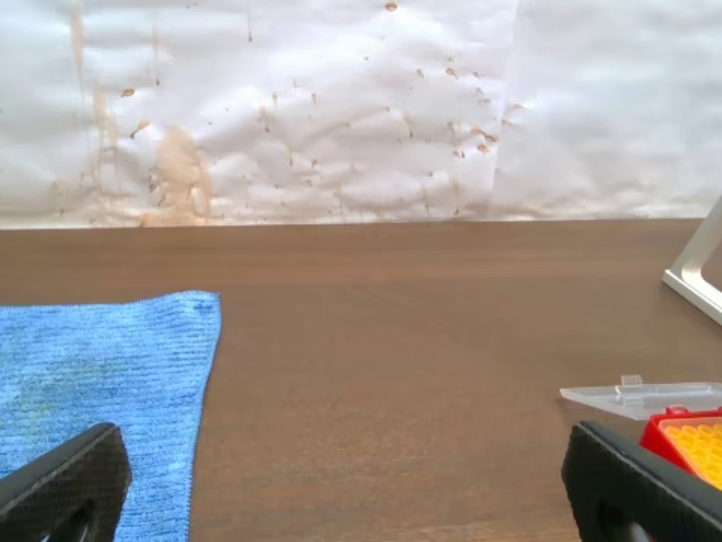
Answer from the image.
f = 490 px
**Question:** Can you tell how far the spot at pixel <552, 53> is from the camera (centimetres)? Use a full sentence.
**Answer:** In this image, the depth of the spot at pixel <552, 53> is roughly 57.9 cm.

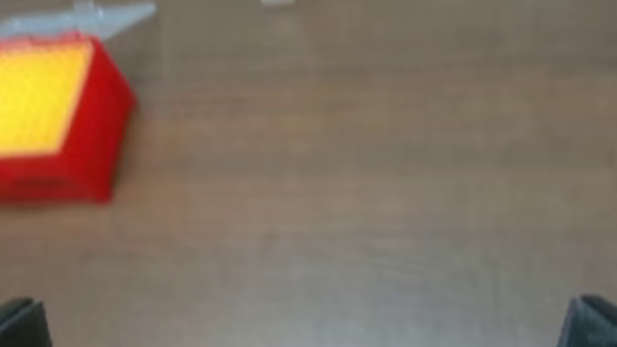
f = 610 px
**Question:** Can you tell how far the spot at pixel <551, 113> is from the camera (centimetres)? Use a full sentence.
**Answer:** In this image, the depth of the spot at pixel <551, 113> is roughly 34.4 cm.

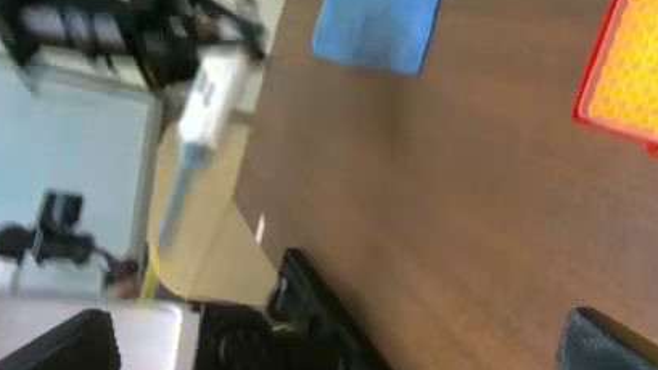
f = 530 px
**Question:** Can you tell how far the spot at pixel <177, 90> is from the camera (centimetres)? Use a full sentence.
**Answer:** In this image, the depth of the spot at pixel <177, 90> is roughly 42.5 cm.

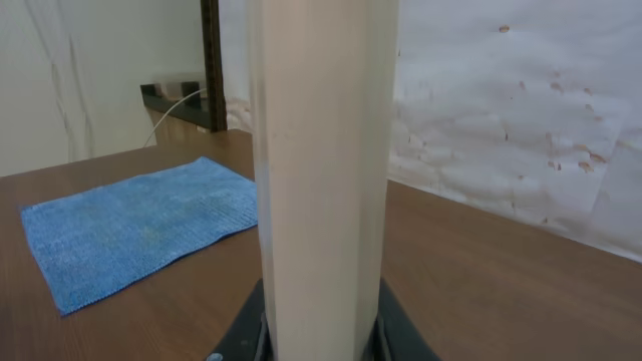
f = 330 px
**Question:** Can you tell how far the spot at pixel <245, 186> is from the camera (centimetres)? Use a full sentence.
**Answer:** In this image, the depth of the spot at pixel <245, 186> is roughly 56.8 cm.

